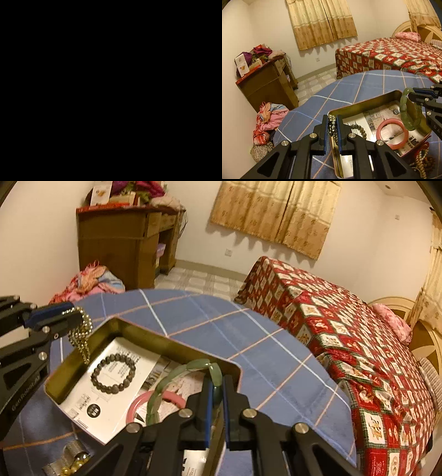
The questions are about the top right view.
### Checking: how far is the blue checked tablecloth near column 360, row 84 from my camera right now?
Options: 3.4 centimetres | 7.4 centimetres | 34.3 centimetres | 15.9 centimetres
34.3 centimetres

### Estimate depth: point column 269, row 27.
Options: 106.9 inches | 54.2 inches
54.2 inches

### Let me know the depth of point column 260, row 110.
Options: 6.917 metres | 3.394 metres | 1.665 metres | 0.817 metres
0.817 metres

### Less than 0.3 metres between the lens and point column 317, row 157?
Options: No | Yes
Yes

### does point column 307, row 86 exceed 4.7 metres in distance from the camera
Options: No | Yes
No

